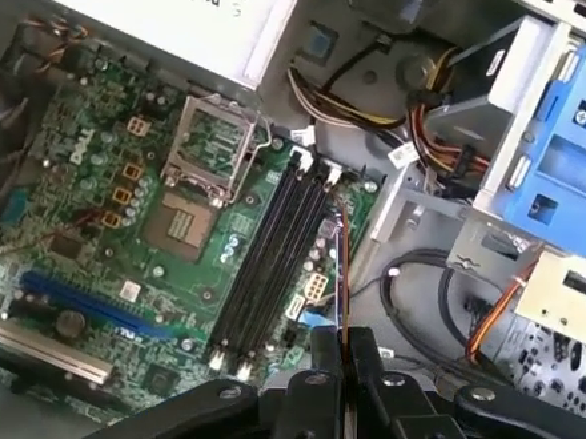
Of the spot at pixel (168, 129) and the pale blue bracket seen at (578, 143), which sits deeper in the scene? the spot at pixel (168, 129)
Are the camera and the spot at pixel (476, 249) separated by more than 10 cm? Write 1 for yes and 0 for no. 1
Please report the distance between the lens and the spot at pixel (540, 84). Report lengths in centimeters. The spot at pixel (540, 84) sits about 21.7 cm away.
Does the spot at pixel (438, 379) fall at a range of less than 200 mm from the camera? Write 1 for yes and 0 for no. 0
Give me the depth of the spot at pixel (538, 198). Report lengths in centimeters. I'd estimate 22.2 cm.
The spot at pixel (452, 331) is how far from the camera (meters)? 0.371 m or so.
